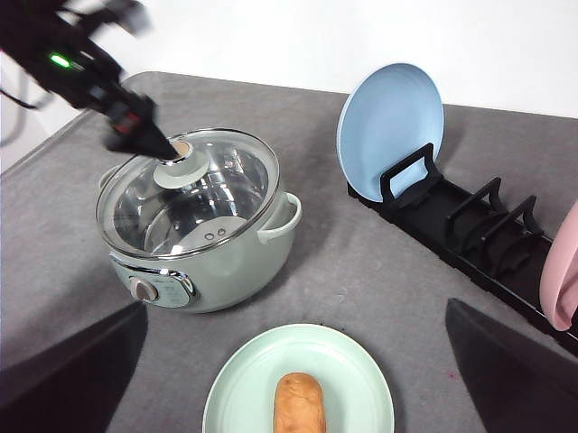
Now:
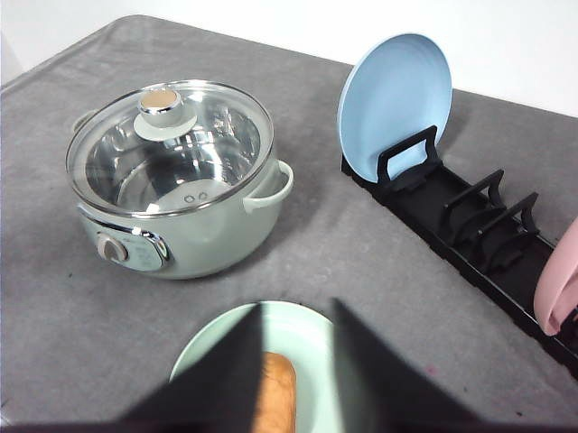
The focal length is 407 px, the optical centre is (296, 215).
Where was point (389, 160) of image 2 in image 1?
[391, 179]
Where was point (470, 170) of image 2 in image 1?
[471, 180]
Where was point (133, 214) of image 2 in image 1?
[159, 256]
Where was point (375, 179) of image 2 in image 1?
[380, 199]
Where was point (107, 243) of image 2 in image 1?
[139, 285]
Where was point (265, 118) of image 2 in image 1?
[271, 155]
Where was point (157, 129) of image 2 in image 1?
[174, 178]
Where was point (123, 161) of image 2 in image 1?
[146, 209]
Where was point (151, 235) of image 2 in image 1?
[177, 274]
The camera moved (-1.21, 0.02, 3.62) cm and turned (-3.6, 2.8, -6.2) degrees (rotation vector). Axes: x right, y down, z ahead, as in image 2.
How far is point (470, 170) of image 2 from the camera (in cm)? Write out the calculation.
In image 1: (471, 180)
Lens distortion: small
Corrected for the turn = (471, 180) rotated by (3.6, -2.8, 6.2) degrees = (453, 173)
Disparity in x = 453 - 470 = -17 px
Pixels from centre = 453 - 296 = 157 px
Depth = (focal length × move right - pixels from centre × move ahead) / disparity = (407 × (-1.21) - 157 × 3.62) / (-17) = (-492.47 - 568.34) / (-17) = -1060.81 / (-17) = 62.4 cm
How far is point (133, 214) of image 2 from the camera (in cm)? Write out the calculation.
In image 1: (159, 256)
Lens distortion: small
Corrected for the turn = (159, 256) rotated by (3.6, -2.8, 6.2) degrees = (135, 215)
Disparity in x = 135 - 133 = 2 px, too small to triangulate
Estimated depth ≈ 41.5 cm
